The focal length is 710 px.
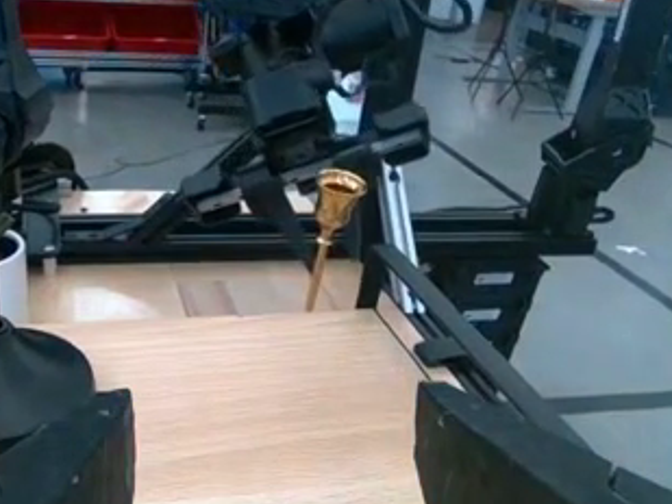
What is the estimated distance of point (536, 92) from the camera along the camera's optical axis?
5396 millimetres

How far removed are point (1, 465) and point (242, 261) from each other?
62.3cm

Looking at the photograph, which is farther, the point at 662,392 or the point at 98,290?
the point at 662,392

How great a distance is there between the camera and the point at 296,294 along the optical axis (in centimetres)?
65.1

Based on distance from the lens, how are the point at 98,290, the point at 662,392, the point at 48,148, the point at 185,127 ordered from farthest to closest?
the point at 185,127, the point at 662,392, the point at 48,148, the point at 98,290

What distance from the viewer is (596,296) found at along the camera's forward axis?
270.3 cm

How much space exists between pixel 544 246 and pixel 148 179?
246.7cm

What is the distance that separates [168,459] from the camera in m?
0.227

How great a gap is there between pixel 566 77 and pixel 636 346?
3.211 m

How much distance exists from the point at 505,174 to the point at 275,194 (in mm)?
3426

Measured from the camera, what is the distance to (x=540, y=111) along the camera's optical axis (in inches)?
203.58

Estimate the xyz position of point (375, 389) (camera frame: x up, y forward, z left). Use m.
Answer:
(-0.056, 0.287, -0.015)

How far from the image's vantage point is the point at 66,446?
3.01 inches

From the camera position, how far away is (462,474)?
9.2cm

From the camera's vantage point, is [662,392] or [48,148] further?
[662,392]

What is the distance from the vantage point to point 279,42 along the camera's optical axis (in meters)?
0.530

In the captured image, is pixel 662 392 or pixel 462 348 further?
pixel 662 392

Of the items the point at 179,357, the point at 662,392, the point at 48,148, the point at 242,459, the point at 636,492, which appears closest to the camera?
the point at 636,492

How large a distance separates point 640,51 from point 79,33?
3.643 m

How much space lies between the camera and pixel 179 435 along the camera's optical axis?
23.9 cm

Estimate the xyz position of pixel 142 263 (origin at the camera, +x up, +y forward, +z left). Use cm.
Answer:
(-1.1, 65.0, 18.4)

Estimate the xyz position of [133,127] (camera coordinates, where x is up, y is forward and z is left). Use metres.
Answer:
(0.665, 3.655, 1.075)

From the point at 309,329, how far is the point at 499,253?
501 mm
